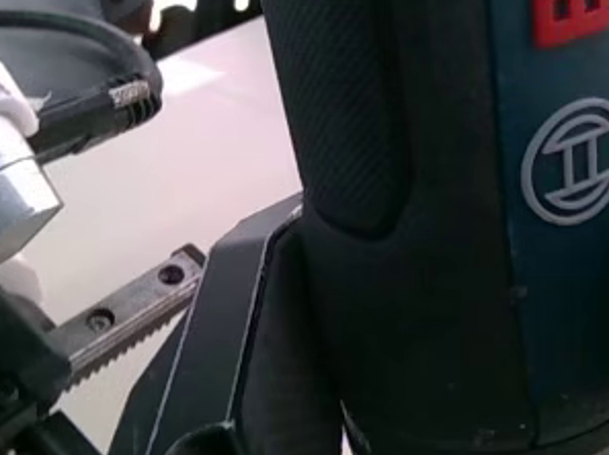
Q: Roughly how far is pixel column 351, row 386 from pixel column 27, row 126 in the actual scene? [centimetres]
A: about 7.8 cm
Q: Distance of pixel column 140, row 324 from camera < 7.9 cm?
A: no
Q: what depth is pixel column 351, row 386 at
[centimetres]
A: about 8.5 cm
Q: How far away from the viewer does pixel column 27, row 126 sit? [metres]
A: about 0.136 m
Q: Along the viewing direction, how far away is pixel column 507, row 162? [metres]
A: about 0.064 m
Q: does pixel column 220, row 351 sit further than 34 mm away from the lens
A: yes
